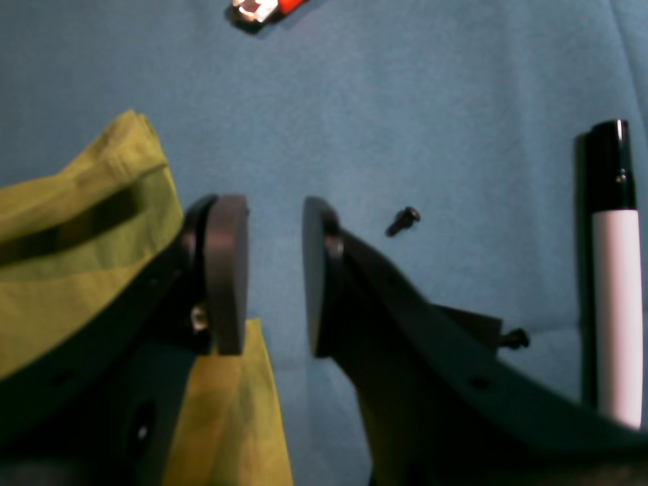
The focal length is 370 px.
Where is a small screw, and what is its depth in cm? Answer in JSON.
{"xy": [407, 218], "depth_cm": 17.9}
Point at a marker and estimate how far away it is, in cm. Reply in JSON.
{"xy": [611, 191], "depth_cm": 16.7}
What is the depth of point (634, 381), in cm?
15.9
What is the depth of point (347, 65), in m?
0.186
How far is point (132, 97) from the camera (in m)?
0.187
